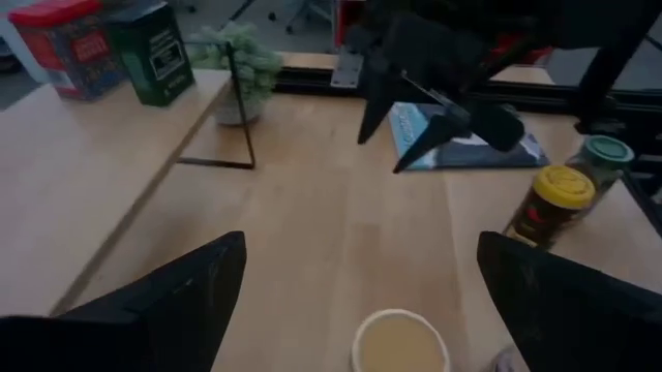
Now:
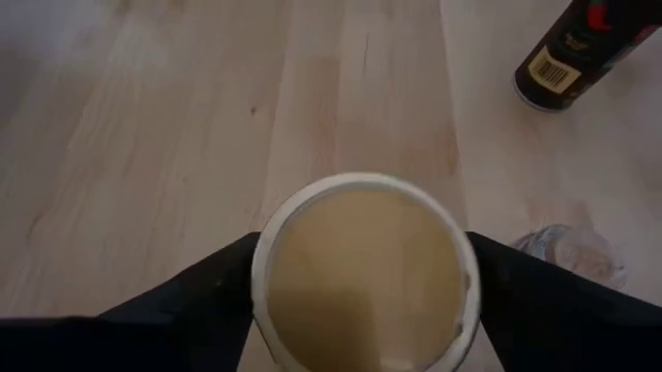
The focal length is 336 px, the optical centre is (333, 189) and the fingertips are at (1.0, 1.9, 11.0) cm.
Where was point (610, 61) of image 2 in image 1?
[553, 238]
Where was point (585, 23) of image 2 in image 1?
[529, 217]
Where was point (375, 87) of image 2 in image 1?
[404, 243]
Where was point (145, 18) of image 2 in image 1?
[258, 198]
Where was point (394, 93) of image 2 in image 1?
[416, 247]
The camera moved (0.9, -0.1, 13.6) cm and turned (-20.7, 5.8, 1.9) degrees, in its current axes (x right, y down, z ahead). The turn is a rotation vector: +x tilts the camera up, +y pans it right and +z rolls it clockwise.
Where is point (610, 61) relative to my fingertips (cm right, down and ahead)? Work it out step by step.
Match in image 1: (553, 238)
Lens distortion: small
Corrected for the turn = (553, 238) rotated by (20.7, -5.8, -1.9) degrees = (510, 109)
Shift in x = 510 - 610 = -100 px
Pixels from centre = 510 - 333 = 177 px
Depth = (focal length * move right - pixels from centre * move ahead) / shift = (336 * 0.9 - 177 * 13.6) / (-100) = (302.4 - 2407.2) / (-100) = -2104.8 / (-100) = 21.0 cm
Right of the camera: about 17.5 cm
Down from the camera: about -8.2 cm
Offset = (right, down, depth) - fingertips = (17.5, -8.2, 21.0) - (1.0, 1.9, 11.0) = (16.5, -10.1, 10.0) cm
Between the fingers? no
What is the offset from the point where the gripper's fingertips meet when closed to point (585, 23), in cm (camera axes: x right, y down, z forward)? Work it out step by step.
Match in image 1: (529, 217)
Lens distortion: small
Corrected for the turn = (529, 217) rotated by (20.7, -5.8, -1.9) degrees = (491, 89)
Shift in x = 491 - 585 = -94 px
Pixels from centre = 491 - 333 = 158 px
Depth = (focal length * move right - pixels from centre * move ahead) / shift = (336 * 0.9 - 158 * 13.6) / (-94) = (302.4 - 2148.8) / (-94) = -1846.4 / (-94) = 19.6 cm
Right of the camera: about 14.9 cm
Down from the camera: about -9.8 cm
Offset = (right, down, depth) - fingertips = (14.9, -9.8, 19.6) - (1.0, 1.9, 11.0) = (13.9, -11.7, 8.6) cm
Between the fingers? no
